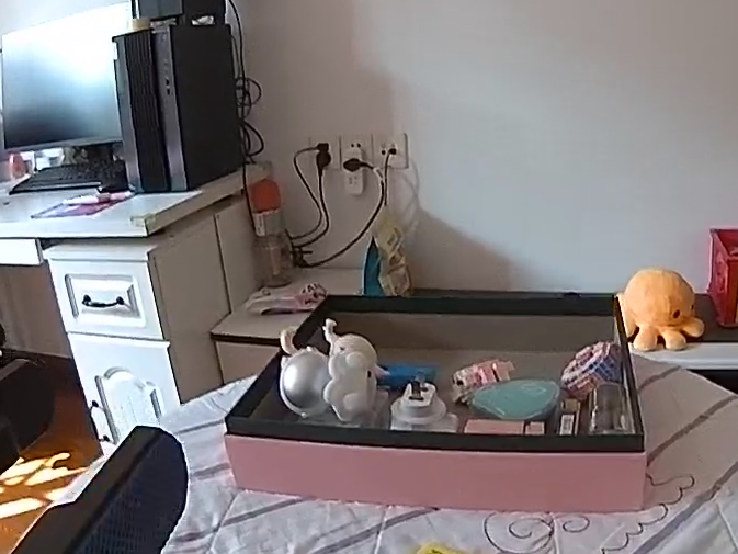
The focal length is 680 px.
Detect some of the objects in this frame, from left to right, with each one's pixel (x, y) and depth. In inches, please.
- computer monitor: [59, 83]; 62.2 in
- black computer tower: [177, 87]; 52.5 in
- white figurine: [305, 373]; 18.3 in
- white figurine: [350, 388]; 17.8 in
- teal oval case: [522, 400]; 19.1 in
- orange octopus plush: [657, 305]; 51.8 in

